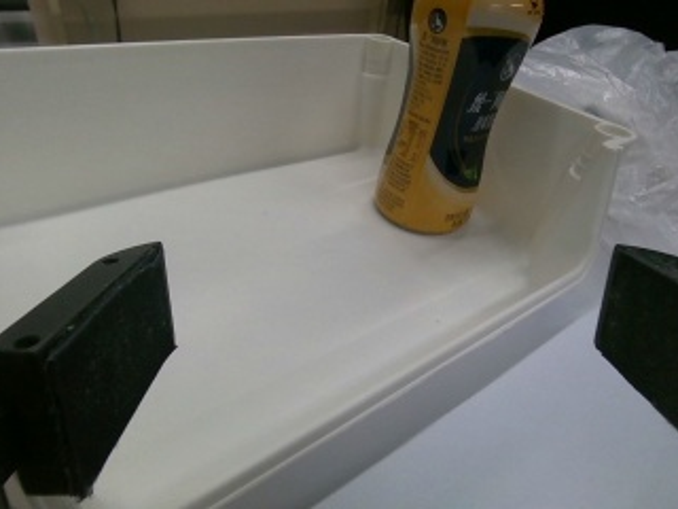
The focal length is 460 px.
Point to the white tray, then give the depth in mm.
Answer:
[238, 160], 301 mm

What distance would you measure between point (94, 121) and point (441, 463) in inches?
9.22

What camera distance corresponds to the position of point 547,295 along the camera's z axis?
199mm

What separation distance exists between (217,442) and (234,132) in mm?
197

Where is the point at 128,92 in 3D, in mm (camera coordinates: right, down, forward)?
(-113, -87, 245)

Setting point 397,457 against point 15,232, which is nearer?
point 397,457

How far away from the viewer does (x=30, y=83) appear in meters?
0.218

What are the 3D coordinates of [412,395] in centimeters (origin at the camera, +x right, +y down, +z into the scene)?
(2.6, 5.1, 16.6)

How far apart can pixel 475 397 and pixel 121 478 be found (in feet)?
0.433

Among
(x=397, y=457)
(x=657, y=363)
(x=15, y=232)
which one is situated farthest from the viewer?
(x=15, y=232)

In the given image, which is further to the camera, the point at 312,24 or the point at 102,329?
the point at 312,24

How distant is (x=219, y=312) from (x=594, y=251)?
17.7cm

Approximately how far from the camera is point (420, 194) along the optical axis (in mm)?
260

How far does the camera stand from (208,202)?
276 millimetres

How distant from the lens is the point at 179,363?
0.590ft

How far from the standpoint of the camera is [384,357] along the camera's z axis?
0.645 ft

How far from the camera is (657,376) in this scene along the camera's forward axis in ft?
0.264

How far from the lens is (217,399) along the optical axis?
17.0cm
